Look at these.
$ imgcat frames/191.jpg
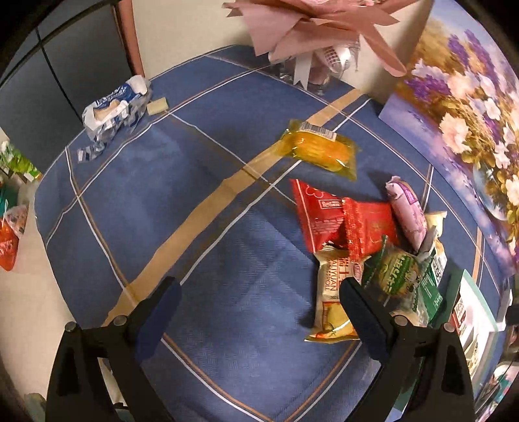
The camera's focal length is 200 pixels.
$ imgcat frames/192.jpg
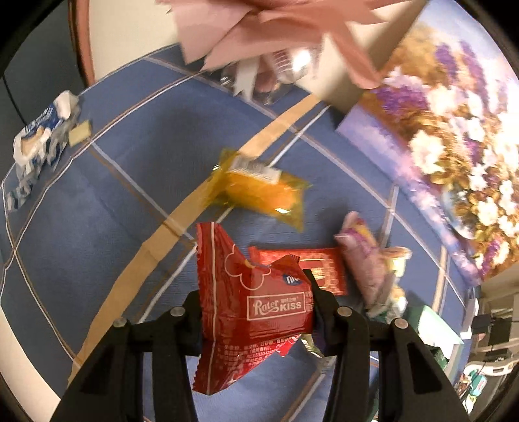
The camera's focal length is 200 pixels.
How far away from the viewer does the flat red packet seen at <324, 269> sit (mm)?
Approx. 211 mm

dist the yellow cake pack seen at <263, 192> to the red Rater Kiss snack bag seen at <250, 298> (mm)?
Approx. 133 mm

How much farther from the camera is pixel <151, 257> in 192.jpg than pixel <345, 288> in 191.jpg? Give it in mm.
81 mm

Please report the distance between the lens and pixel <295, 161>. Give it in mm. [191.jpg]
Approx. 257 mm

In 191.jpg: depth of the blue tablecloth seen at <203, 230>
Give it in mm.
Approx. 214 mm

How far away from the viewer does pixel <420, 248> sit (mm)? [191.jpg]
Approx. 190 mm

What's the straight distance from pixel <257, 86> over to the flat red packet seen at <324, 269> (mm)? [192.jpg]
Approx. 303 mm

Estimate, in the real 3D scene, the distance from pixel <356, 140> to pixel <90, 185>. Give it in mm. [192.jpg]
Approx. 423 mm

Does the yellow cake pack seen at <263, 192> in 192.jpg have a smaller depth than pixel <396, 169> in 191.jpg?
Yes

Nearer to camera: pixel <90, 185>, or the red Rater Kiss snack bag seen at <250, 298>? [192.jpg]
The red Rater Kiss snack bag seen at <250, 298>

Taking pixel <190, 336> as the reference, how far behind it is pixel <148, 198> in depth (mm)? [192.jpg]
Approx. 131 mm

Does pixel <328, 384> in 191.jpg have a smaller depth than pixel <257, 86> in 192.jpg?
Yes

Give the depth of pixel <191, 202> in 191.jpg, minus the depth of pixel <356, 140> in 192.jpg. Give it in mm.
-82 mm

